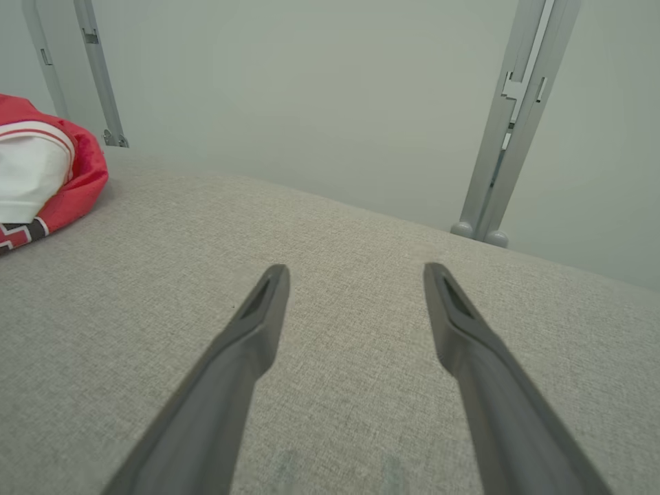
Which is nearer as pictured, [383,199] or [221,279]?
[221,279]

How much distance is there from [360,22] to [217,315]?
535 mm

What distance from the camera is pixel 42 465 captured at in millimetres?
146

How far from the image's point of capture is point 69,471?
0.14 metres

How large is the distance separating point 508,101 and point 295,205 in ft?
1.25

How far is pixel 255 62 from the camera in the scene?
2.162 ft

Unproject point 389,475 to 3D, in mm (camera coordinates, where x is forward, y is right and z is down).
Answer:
(144, 26, 99)

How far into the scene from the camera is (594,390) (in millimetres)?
186

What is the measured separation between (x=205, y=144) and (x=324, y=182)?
32.1 cm

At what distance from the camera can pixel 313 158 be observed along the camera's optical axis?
27.61 inches

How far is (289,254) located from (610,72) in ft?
1.62

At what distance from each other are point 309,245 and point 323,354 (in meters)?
0.12

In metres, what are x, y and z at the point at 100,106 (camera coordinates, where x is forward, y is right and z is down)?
(0.891, -0.599, -0.370)

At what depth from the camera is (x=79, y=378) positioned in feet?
0.59

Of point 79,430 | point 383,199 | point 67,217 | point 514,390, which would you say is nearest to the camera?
point 514,390

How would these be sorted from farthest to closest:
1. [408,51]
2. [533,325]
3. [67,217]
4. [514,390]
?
1. [408,51]
2. [67,217]
3. [533,325]
4. [514,390]

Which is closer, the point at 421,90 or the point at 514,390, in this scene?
the point at 514,390

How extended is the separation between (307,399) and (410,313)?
0.299ft

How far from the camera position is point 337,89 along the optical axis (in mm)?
611

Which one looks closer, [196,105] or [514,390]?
[514,390]

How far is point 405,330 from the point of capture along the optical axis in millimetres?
214

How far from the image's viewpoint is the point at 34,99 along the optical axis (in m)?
0.77

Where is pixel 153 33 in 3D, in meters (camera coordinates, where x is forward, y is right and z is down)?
(0.735, -0.384, -0.467)
